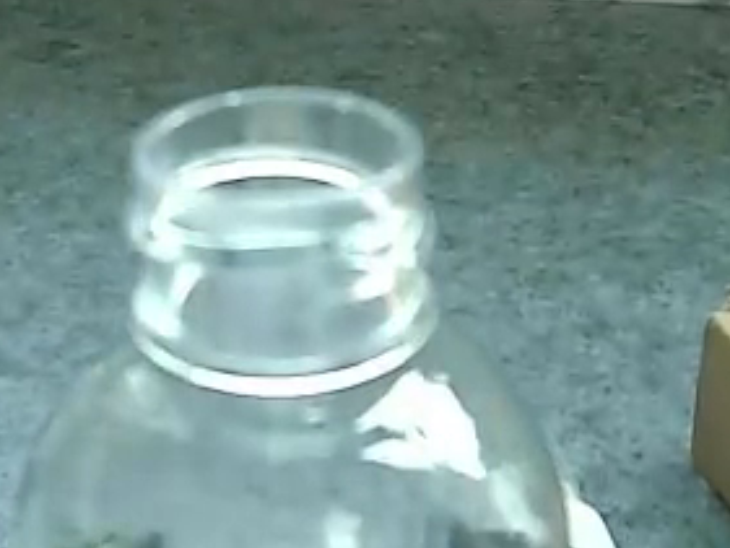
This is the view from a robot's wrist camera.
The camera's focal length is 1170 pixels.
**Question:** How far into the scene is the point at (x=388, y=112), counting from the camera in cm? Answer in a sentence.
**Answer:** The depth is 36.6 centimetres.

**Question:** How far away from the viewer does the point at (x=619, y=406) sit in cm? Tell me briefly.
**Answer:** 26.6 centimetres or so.

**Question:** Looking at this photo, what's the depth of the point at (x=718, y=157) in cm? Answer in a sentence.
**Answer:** Its depth is about 34.4 centimetres.

